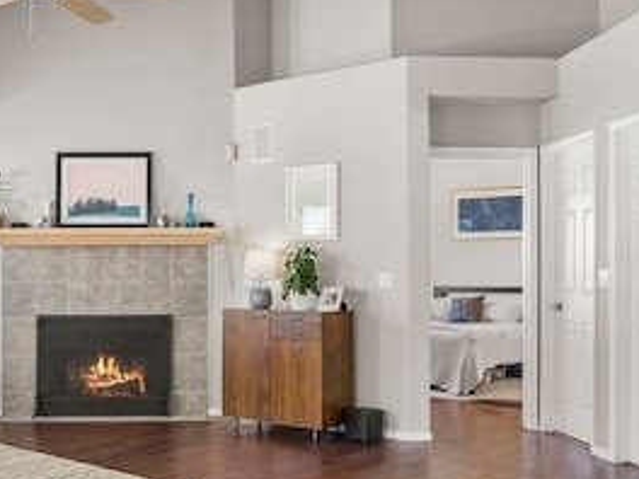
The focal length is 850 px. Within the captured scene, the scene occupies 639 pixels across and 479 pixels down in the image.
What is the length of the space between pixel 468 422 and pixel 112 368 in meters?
2.98

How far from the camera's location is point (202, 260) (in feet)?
23.7

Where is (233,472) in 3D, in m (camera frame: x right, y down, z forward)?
(-0.53, 1.45, 5.19)

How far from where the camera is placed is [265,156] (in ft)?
23.1

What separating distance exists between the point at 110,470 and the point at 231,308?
2037 mm

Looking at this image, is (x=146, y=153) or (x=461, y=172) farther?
(x=461, y=172)

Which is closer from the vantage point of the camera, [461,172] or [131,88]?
[131,88]

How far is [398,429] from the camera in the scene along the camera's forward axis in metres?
6.42

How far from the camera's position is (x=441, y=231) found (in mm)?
10970

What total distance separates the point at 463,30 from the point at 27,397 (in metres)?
4.55

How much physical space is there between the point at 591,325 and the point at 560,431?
0.98 m

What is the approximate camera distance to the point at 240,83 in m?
7.27

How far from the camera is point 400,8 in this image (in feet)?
22.4

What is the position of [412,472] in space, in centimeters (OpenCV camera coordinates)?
(55, 144, 536)

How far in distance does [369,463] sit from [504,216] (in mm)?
5643

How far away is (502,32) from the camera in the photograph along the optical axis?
7.04m

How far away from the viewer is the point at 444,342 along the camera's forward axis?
29.0ft

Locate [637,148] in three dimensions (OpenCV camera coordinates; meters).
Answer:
(1.90, -0.53, 5.83)

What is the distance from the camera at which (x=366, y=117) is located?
6643mm

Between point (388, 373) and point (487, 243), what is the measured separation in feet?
15.0
